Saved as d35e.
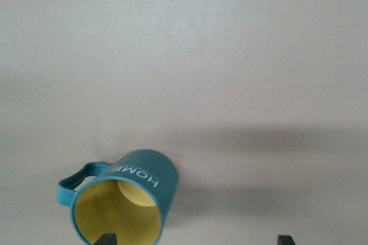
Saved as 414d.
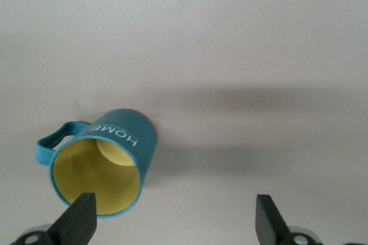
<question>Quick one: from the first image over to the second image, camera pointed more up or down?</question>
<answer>down</answer>
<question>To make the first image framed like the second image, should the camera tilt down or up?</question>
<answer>down</answer>
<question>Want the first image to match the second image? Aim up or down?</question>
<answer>down</answer>
